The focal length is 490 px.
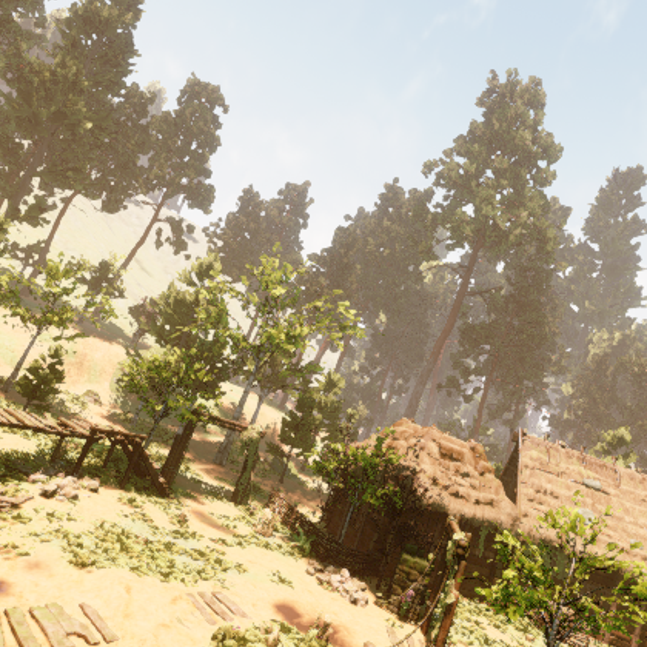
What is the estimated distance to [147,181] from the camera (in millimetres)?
55356

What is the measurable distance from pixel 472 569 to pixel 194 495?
12.8m

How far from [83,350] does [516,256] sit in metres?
53.0

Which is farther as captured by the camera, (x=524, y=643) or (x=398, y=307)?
(x=398, y=307)

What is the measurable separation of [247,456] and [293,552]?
20.5 feet

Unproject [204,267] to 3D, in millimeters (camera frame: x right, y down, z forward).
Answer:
(-9674, -4671, 40954)

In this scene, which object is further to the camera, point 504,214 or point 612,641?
point 504,214

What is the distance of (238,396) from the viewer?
176 ft

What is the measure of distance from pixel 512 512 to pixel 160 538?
14.9m

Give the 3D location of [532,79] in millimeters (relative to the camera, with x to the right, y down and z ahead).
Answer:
(27846, -32509, 63409)

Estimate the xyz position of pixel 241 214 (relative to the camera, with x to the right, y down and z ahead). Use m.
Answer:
(-10.45, -14.09, 63.97)

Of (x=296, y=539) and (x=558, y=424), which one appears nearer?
(x=296, y=539)

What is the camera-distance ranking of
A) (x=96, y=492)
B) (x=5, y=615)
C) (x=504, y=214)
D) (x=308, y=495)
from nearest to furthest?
(x=5, y=615), (x=96, y=492), (x=308, y=495), (x=504, y=214)

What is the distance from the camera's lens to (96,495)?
1710 cm

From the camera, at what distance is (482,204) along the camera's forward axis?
56521 millimetres

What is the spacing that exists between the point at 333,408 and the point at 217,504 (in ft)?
70.6

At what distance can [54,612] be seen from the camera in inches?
411

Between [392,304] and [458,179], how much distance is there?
19516mm

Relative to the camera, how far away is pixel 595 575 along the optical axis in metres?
22.1

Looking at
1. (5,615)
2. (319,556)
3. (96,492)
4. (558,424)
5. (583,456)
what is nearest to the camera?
(5,615)

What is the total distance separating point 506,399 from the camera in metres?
60.5

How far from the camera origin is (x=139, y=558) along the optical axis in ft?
45.6

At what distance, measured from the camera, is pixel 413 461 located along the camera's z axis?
2033cm
